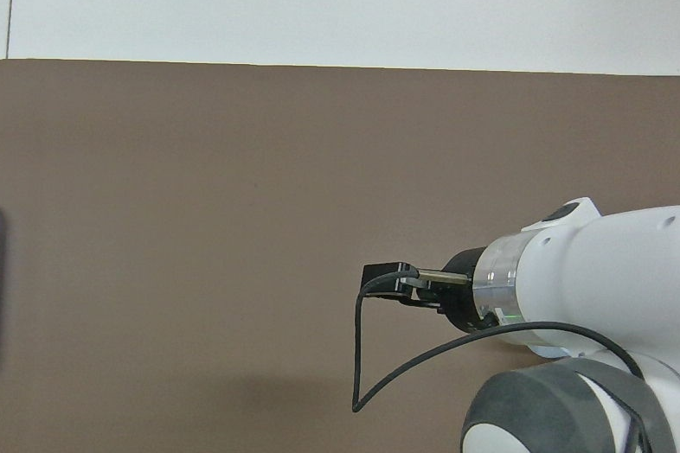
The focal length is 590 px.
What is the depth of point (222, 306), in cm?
88.2
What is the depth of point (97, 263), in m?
0.89
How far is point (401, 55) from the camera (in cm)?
93.9
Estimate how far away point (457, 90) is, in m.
0.93
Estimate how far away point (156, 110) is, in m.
0.93
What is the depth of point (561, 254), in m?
0.38
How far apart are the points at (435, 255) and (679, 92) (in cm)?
47.5
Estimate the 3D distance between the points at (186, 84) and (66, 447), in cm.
57.8
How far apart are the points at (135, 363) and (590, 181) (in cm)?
75.2
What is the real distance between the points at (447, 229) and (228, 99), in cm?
39.4
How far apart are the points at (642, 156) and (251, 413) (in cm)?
72.7
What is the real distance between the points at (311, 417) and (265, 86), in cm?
51.5
